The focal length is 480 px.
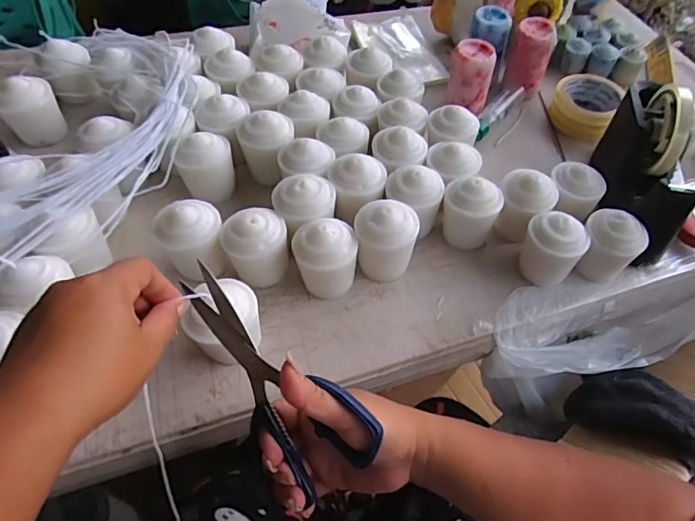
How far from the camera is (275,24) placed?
2.131 feet

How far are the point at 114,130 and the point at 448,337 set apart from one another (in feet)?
1.270

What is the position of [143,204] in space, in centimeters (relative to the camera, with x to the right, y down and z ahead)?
(-21.2, -5.9, 53.7)

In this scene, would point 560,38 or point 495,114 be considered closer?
point 495,114

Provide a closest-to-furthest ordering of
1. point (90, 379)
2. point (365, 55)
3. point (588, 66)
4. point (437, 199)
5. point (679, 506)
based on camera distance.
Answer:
1. point (90, 379)
2. point (679, 506)
3. point (437, 199)
4. point (365, 55)
5. point (588, 66)

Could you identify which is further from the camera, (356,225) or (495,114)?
(495,114)

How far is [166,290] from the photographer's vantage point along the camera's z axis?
12.89 inches

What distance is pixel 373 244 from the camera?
43.1 centimetres

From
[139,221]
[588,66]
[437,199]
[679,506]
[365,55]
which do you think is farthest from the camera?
[588,66]

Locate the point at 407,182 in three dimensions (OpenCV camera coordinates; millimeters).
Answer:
(59, -76, 463)

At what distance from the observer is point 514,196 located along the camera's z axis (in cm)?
46.3

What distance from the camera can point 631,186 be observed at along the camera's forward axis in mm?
489

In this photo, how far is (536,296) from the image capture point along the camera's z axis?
459 mm

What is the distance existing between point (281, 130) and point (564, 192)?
29.8cm

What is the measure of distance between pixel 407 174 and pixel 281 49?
25.8 cm

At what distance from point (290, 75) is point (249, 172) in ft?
0.444

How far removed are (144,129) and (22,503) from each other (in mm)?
360

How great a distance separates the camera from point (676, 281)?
47.1cm

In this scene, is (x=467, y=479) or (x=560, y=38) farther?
(x=560, y=38)

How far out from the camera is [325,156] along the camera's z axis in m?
0.495

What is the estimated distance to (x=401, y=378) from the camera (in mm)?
445

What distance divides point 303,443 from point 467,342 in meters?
0.174

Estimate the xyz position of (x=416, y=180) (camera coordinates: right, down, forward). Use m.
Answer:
(0.068, -0.077, 0.459)
